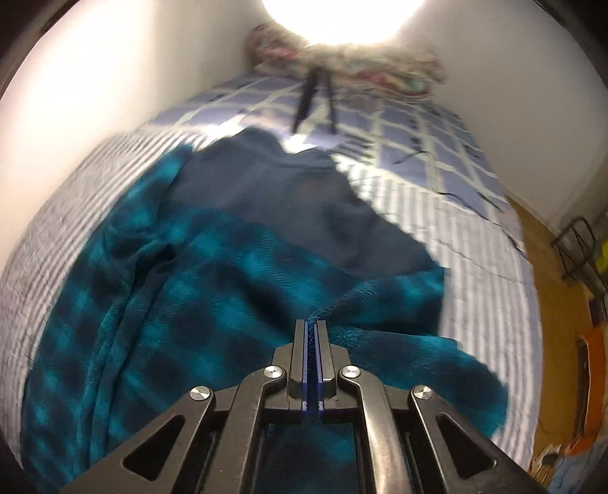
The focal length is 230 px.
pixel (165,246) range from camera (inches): 8.1
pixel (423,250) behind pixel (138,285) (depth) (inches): 2.9
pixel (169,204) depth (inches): 9.6
